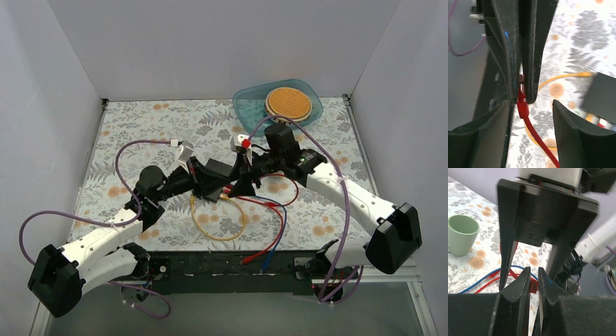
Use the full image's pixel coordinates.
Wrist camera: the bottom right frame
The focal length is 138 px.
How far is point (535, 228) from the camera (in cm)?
16.7
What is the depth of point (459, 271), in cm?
37.8
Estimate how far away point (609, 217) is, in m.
0.668
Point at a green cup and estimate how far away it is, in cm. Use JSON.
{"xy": [462, 234], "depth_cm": 33.3}
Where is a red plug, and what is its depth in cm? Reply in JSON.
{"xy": [534, 286], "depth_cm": 14.4}
